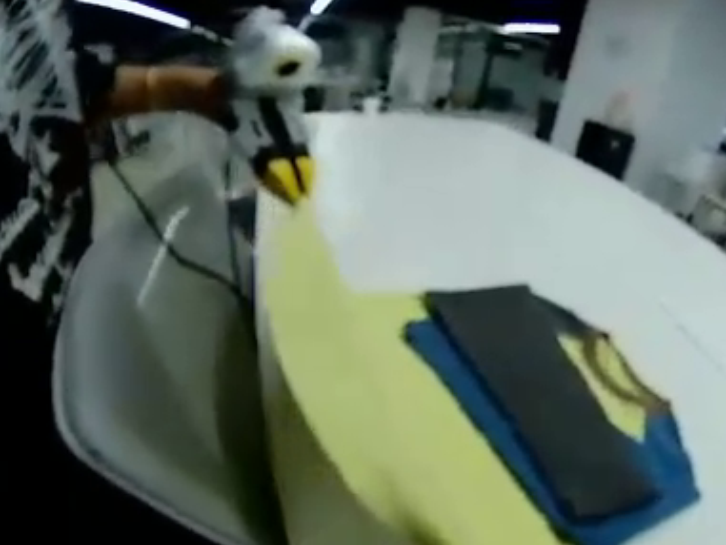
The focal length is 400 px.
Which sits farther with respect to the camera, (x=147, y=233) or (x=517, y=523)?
(x=147, y=233)

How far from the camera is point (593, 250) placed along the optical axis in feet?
2.033

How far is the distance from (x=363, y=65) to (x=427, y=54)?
3.021 ft

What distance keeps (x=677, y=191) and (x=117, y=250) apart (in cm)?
335.8

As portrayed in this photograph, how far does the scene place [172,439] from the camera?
0.208 meters

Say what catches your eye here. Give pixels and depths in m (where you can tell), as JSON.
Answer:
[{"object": "folded garment", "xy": [559, 406], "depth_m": 0.314}, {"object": "pale yellow template sheet", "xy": [378, 416]}, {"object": "white mesh chair", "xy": [149, 378]}]

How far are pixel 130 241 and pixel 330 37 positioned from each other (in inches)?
225.51

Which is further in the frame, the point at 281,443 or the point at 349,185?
the point at 349,185

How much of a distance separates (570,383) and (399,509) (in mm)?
292

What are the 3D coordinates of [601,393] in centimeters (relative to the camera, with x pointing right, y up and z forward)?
(23.3, -11.2, 32.9)

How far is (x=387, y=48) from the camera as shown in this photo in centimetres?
524.0

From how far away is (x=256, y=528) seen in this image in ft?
0.720

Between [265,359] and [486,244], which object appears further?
[486,244]

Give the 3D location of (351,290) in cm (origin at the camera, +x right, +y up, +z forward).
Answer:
(-1.4, -2.2, 48.4)

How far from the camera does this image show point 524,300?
1.495 feet

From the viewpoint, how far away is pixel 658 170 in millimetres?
2454

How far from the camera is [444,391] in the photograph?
341 millimetres

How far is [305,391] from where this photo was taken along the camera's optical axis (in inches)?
6.48
